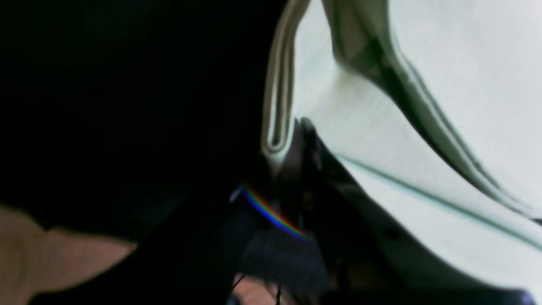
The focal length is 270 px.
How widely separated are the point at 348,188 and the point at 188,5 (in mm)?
98

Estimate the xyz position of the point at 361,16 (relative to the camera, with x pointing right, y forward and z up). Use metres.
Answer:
(0.048, 0.135, 0.071)

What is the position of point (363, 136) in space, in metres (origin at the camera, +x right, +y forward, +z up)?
(0.053, 0.149, 0.009)

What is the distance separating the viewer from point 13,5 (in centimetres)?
9.5

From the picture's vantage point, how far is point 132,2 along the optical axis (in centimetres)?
10.5

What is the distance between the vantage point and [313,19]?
12.4 cm

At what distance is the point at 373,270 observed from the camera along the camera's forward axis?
0.059 meters

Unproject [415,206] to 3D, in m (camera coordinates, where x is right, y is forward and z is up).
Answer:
(0.097, 0.173, -0.036)

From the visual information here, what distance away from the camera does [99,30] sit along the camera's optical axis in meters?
0.104

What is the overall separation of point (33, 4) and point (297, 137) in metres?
0.107

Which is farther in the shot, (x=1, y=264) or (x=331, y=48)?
(x=1, y=264)

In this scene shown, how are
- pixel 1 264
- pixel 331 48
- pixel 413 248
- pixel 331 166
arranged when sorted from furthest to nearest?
pixel 1 264 > pixel 331 48 > pixel 331 166 > pixel 413 248

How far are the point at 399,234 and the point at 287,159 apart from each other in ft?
0.151

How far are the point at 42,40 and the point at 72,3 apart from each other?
0.058 ft

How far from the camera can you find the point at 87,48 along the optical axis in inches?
4.08

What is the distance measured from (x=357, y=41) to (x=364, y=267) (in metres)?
0.118

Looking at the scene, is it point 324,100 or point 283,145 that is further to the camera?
point 324,100

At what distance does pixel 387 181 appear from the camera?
0.162 meters

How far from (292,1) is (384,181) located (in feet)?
0.375

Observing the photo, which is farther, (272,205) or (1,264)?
(1,264)

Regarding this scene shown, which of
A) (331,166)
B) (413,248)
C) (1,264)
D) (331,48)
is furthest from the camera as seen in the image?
(1,264)

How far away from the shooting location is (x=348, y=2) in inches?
5.15

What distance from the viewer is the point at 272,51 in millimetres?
118
